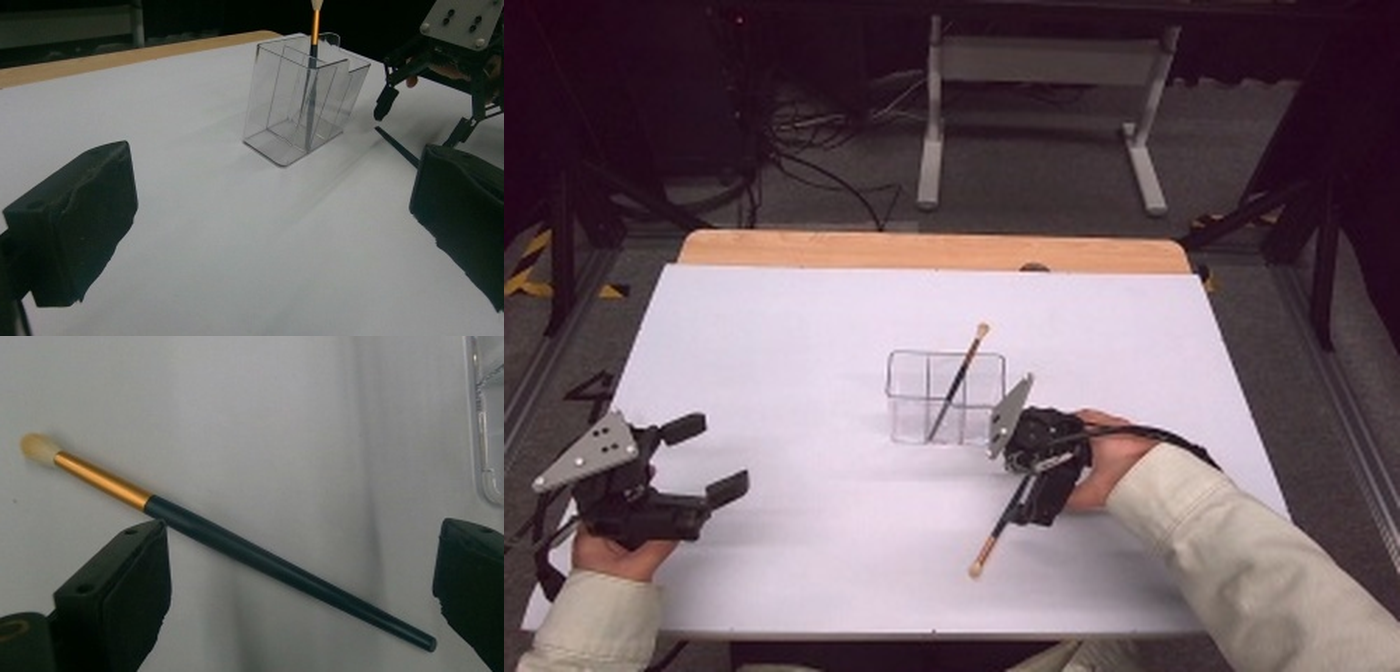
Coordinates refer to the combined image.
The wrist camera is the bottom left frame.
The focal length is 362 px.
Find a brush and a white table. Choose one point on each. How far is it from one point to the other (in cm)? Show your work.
Brush: at (251, 552), depth ≈ 12.1 cm
White table: at (193, 393), depth ≈ 12.7 cm
Gap in the image plane ≈ 5.9 cm
Depth gap = 12.7 - 12.1 = 0.6 cm
Straight-line distance = √(gap in the image plane² + depth gap²) = √(5.9² + 0.6²) = 5.9 cm
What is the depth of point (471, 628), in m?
0.08
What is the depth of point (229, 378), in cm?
12.7
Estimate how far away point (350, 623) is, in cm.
12.5
